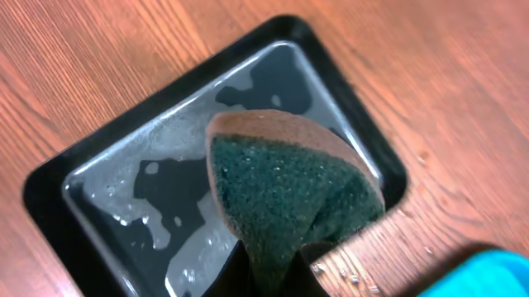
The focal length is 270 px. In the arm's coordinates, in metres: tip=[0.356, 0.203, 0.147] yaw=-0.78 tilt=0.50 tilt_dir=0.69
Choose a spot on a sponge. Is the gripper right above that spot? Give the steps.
Sponge: pixel (284, 186)
Going straight down, the gripper lands at: (254, 191)
Error right in the picture ≈ 0.005 m
Error up in the picture ≈ 0.022 m
Picture right, in the arm's axes = (cos(yaw), sin(yaw)) = (cos(-0.78), sin(-0.78)) = (0.711, -0.703)
Picture up, in the arm's axes = (-sin(yaw), cos(yaw)) = (0.703, 0.711)
Move = error right * picture right + error up * picture up = 0.005 * (0.711, -0.703) + 0.022 * (0.703, 0.711) = (0.019, 0.012) m
Target = tip + move = (0.356, 0.203) + (0.019, 0.012) = (0.375, 0.215) m
Length of the move = sqrt(0.019^2 + 0.012^2) = 0.022 m
Lined up (within 0.02 m)? 0.022 >= 0.02, so no
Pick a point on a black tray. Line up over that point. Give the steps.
Black tray: pixel (74, 178)
Going straight down, the gripper lands at: (254, 191)
Error right in the picture ≈ -0.166 m
Error up in the picture ≈ 0.010 m
Picture right, in the arm's axes = (cos(yaw), sin(yaw)) = (cos(-0.78), sin(-0.78)) = (0.711, -0.703)
Picture up, in the arm's axes = (-sin(yaw), cos(yaw)) = (0.703, 0.711)
Move = error right * picture right + error up * picture up = -0.166 * (0.711, -0.703) + 0.010 * (0.703, 0.711) = (-0.111, 0.124) m
Target = tip + move = (0.356, 0.203) + (-0.111, 0.124) = (0.245, 0.327) m
Length of the move = sqrt((-0.111)^2 + 0.124^2) = 0.166 m
Lined up already (within 0.02 m)? 0.166 >= 0.02, so no
